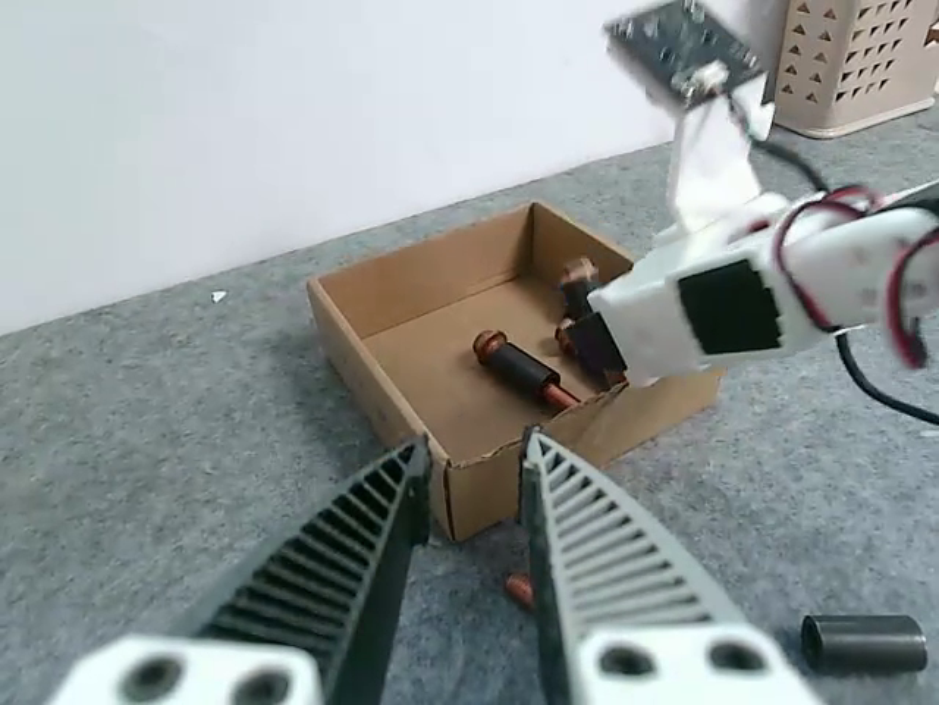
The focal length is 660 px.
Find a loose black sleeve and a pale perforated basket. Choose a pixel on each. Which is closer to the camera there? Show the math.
Loose black sleeve: at (866, 641), depth ≈ 22.5 cm
Pale perforated basket: at (860, 60), depth ≈ 53.6 cm
Depths: 22.5 < 53.6
Closer: loose black sleeve
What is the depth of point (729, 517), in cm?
28.2
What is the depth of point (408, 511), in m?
0.116
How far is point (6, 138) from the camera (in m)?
0.374
